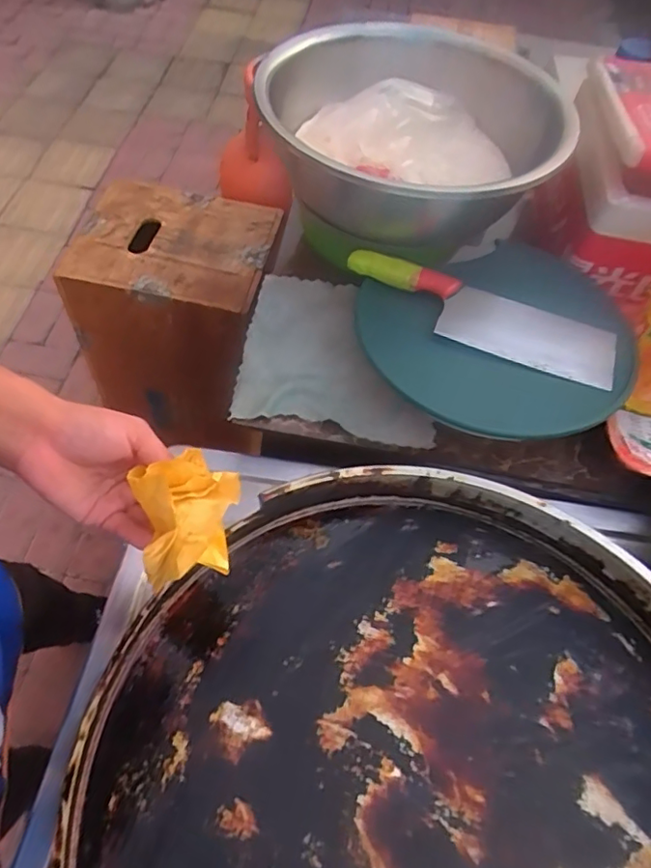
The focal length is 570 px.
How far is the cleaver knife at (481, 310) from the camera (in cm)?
62.2
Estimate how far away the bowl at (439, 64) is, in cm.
70.1
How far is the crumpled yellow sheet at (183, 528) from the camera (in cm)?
36.3
